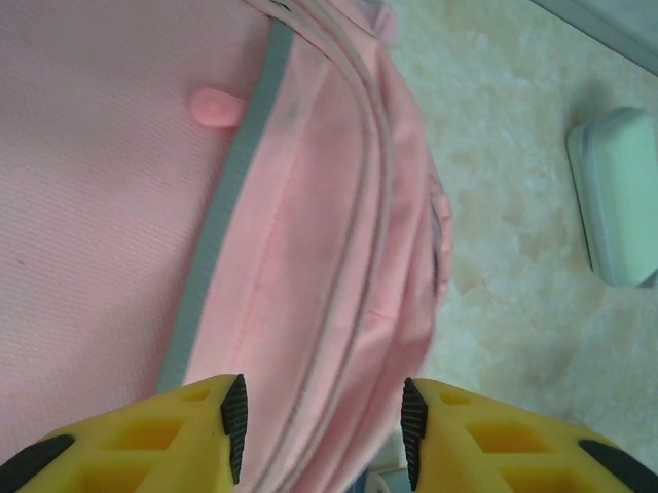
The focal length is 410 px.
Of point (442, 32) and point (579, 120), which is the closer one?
point (442, 32)

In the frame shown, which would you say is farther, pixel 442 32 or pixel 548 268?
pixel 548 268

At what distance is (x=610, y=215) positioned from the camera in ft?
1.23

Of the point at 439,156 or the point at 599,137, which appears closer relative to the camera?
the point at 439,156

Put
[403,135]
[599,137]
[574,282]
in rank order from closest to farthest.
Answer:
[403,135] → [599,137] → [574,282]

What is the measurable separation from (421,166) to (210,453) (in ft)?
0.60

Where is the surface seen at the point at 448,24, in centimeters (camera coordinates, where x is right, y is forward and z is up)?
(9.8, 31.0, 17.5)

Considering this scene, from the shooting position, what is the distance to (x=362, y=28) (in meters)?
0.20

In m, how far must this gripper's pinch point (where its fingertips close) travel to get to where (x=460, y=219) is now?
0.27

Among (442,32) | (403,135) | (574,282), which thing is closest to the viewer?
(403,135)

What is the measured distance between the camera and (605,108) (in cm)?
42.0

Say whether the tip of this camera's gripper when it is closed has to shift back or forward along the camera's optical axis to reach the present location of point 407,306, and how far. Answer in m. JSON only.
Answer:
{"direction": "forward", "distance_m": 0.126}

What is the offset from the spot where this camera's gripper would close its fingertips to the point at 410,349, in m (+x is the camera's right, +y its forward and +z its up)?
(0.047, 0.124, -0.020)

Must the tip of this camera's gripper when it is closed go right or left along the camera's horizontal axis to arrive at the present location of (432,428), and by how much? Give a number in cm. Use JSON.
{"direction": "right", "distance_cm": 1.9}

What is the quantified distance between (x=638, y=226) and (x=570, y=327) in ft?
0.39

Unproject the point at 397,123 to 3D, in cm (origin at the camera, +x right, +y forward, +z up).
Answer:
(3.9, 21.1, 6.6)

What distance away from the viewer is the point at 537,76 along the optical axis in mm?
364

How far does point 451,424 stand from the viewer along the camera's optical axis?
69 millimetres

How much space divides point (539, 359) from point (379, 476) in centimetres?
21.0

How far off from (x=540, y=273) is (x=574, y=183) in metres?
0.10

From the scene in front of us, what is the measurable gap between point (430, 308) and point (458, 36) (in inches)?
8.87

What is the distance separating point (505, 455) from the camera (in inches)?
2.37

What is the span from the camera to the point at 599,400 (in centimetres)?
46.0

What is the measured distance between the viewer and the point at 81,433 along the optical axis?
6.6cm

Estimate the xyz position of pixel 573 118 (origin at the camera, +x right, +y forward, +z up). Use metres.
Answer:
(0.247, 0.395, 0.130)

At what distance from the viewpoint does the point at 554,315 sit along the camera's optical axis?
0.41m

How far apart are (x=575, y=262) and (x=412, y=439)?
0.41 meters
